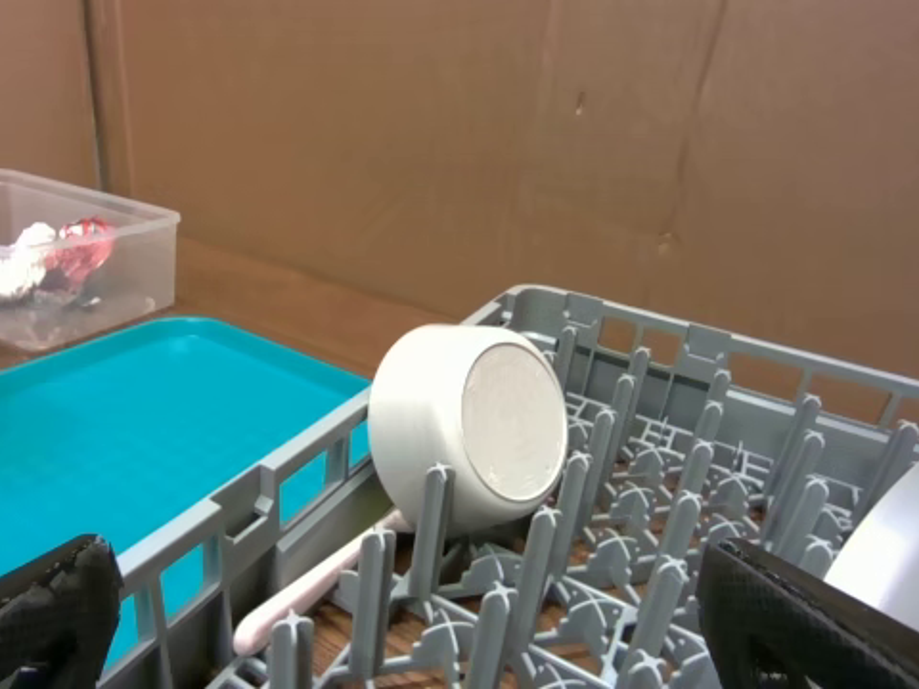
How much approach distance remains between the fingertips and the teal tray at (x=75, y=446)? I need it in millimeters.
280 millimeters or so.
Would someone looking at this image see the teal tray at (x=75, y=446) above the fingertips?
Yes.
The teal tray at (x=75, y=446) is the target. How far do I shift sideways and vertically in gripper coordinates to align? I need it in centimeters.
It's 23 centimeters to the left and 17 centimeters down.
